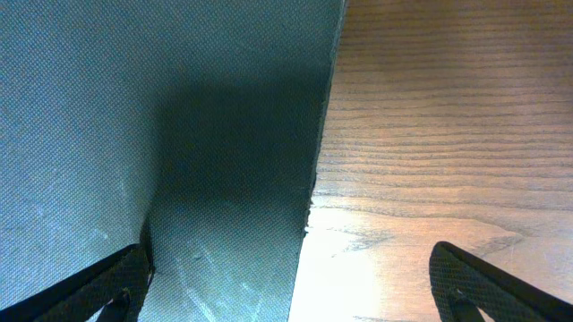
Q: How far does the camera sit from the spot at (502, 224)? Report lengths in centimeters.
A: About 18.1 cm.
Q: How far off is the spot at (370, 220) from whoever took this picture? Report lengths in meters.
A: About 0.186 m.
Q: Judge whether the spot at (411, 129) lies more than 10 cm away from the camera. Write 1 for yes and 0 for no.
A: 1
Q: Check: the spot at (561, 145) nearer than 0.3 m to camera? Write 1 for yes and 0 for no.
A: 1
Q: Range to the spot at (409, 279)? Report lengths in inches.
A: About 7.6 in.
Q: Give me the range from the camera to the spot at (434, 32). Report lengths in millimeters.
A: About 161 mm.
